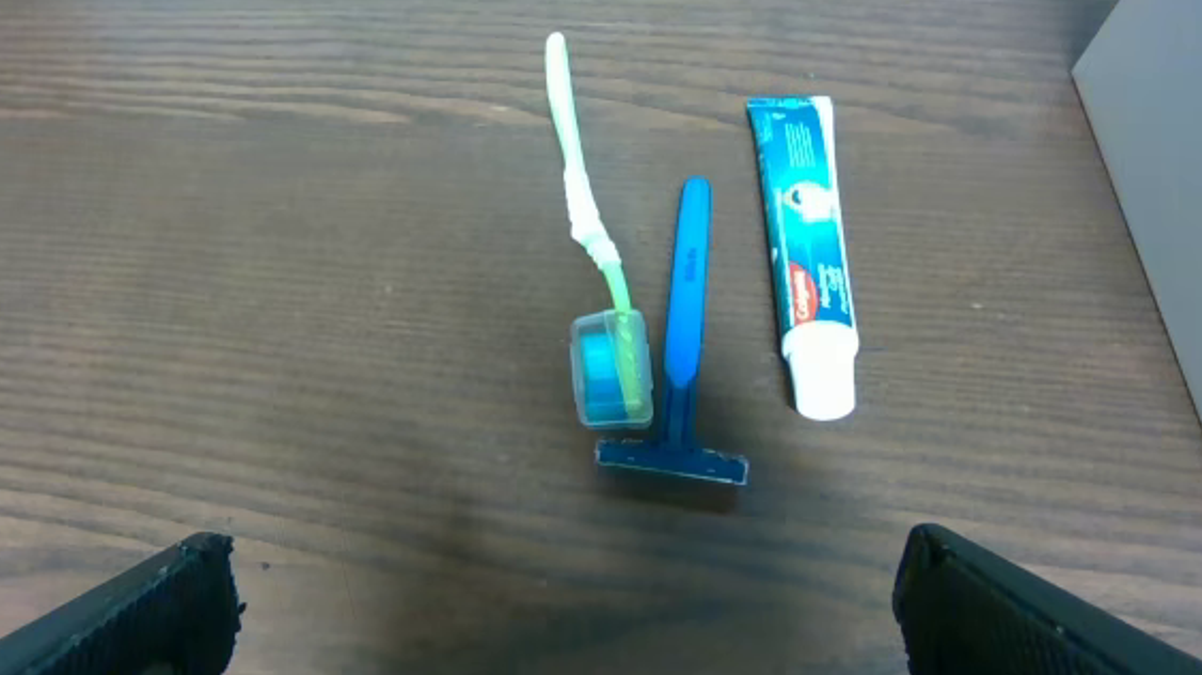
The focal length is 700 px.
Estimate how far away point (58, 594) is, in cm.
19.2
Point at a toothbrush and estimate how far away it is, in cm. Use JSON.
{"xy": [586, 225], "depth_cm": 25.1}
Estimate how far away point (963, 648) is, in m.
0.080
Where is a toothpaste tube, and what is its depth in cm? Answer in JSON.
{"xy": [791, 118], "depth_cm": 25.7}
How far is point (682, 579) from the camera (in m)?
0.185
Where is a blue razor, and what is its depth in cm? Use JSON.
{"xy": [667, 456], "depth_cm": 19.5}
